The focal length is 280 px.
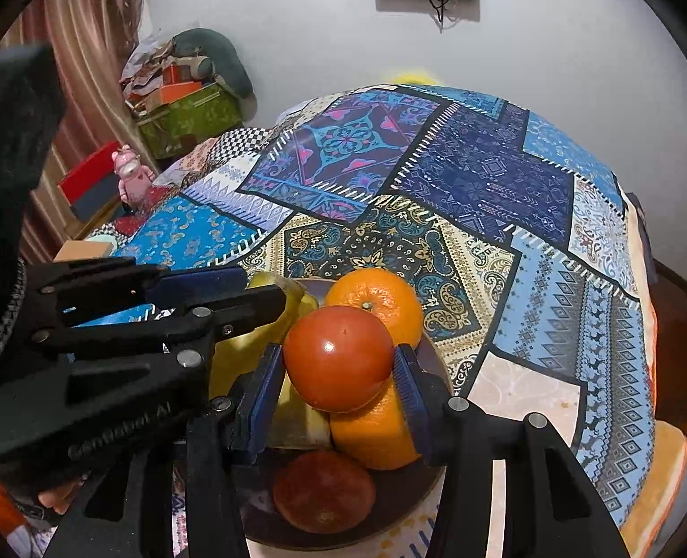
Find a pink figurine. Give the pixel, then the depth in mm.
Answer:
[131, 173], 647 mm

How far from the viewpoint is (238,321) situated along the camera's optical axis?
101 mm

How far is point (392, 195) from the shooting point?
280 millimetres

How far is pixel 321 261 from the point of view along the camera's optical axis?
253mm

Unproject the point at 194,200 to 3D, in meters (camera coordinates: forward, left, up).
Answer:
(0.359, 0.220, 0.118)

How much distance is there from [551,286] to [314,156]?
0.329 meters

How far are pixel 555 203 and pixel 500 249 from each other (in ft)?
0.381

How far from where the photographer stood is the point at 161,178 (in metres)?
0.748

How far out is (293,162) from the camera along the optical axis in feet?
1.188

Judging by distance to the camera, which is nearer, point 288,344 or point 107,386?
point 107,386

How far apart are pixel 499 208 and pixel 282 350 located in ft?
0.866

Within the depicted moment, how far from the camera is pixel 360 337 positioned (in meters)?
0.102

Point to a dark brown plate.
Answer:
(392, 521)

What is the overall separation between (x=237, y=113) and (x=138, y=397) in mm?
1686

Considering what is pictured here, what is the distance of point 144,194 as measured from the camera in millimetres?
707

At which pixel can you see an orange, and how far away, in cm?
(378, 303), 16.2 cm

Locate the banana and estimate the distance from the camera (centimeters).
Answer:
(295, 296), 15.5 centimeters

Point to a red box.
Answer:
(89, 175)

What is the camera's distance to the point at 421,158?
299 millimetres

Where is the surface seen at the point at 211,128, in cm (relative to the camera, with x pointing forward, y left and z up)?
(117.8, 68.3, 79.3)

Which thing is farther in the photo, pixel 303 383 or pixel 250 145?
pixel 250 145

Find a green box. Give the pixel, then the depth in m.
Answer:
[187,117], 1.029 m

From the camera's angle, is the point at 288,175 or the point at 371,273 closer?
the point at 371,273
